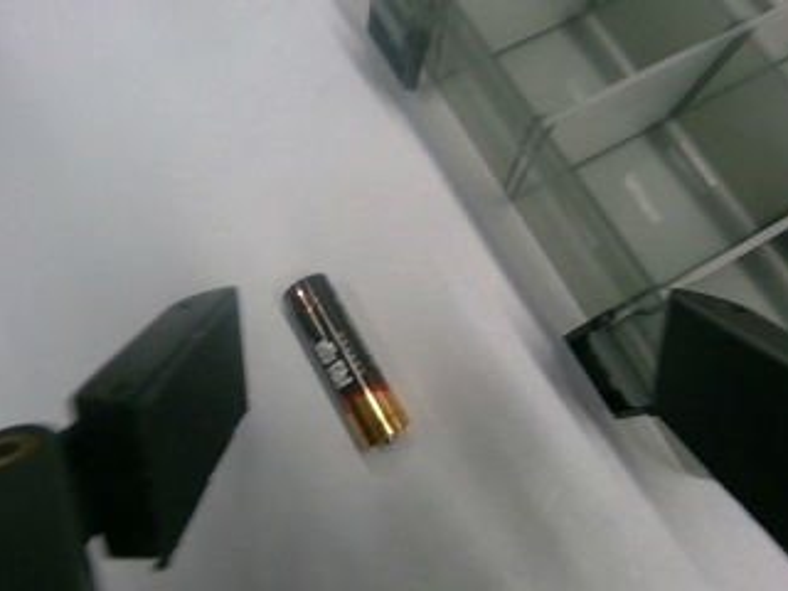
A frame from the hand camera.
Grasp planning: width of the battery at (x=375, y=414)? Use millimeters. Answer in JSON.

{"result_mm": 12}

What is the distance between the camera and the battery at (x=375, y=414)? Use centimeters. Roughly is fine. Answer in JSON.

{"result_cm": 14}

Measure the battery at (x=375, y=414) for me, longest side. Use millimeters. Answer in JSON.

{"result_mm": 50}

